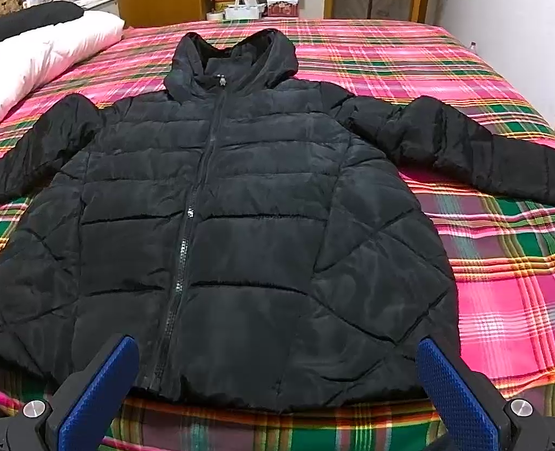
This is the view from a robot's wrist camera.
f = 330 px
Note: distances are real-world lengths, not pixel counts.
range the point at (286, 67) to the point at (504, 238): 0.451 m.
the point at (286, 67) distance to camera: 0.553 m.
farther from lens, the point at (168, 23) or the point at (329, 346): The point at (168, 23).
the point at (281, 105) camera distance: 0.505 m.
